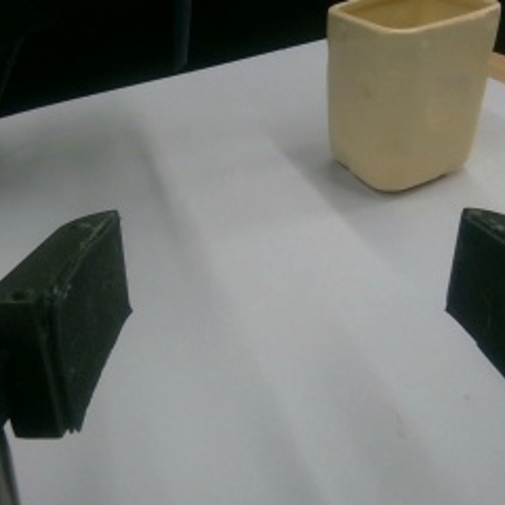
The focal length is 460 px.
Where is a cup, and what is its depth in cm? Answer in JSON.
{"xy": [409, 47], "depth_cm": 24.9}
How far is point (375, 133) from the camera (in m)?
0.291
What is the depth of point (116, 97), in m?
0.516
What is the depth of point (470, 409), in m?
0.197
